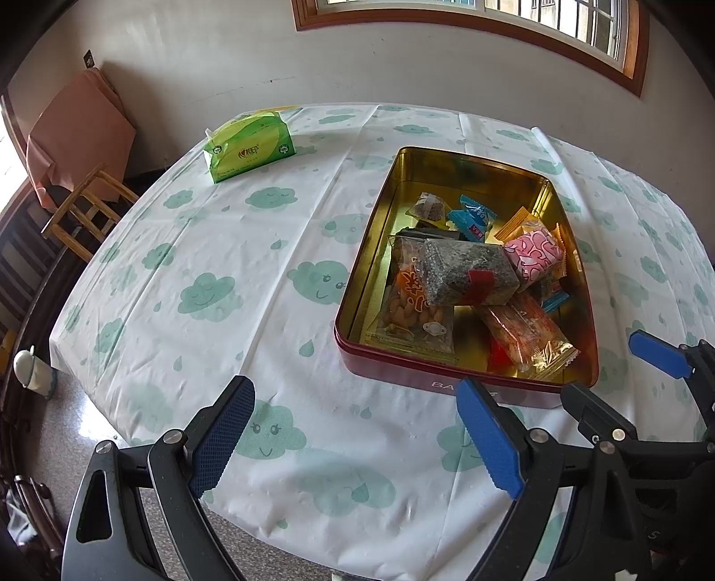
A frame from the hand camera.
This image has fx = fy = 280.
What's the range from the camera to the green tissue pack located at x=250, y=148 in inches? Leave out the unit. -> 13.0
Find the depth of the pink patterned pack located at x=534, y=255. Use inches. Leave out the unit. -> 6.3
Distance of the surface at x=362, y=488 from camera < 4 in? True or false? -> false
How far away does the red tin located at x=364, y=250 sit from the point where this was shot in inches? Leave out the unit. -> 7.5
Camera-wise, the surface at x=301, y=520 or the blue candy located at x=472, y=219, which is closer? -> surface at x=301, y=520
